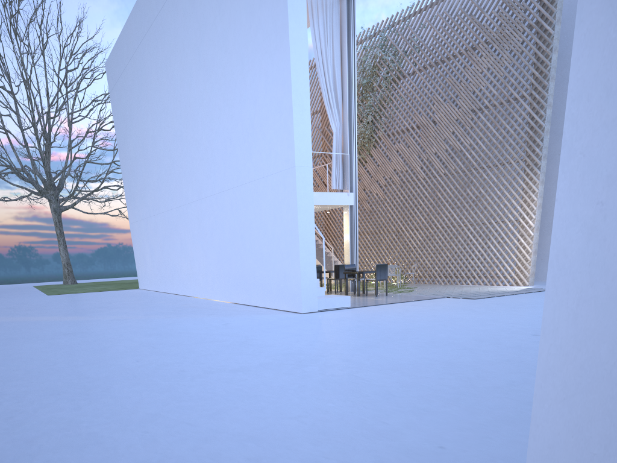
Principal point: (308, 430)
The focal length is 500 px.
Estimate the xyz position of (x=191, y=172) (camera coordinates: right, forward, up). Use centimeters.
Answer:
(-167, 711, 371)

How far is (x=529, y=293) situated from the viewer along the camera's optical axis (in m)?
6.26

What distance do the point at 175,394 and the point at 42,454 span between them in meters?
0.76

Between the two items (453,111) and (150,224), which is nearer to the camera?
(453,111)

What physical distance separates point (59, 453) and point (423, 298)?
17.3ft

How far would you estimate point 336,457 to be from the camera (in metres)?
1.53

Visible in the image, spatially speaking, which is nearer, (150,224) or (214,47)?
(214,47)

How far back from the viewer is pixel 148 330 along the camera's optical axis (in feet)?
15.0

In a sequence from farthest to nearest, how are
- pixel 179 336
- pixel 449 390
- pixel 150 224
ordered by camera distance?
1. pixel 150 224
2. pixel 179 336
3. pixel 449 390

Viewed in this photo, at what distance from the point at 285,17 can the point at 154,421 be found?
4.39m

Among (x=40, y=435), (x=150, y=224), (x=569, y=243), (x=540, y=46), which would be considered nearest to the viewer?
(x=569, y=243)

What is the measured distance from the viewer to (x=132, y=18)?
7.96m

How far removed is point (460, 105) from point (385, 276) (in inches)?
124

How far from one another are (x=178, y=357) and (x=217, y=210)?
4.21m

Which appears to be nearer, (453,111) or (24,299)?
(453,111)

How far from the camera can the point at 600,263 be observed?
0.60 m

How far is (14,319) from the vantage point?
6.09 m

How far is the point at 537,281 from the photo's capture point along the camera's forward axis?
26.4 ft

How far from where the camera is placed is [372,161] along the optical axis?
8.99m

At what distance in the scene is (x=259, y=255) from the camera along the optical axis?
579cm

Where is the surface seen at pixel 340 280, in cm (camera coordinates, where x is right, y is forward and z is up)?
(49, 766, 233)

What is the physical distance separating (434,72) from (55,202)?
11383 millimetres

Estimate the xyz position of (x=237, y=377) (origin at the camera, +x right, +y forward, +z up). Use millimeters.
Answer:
(-372, 2607, 280)
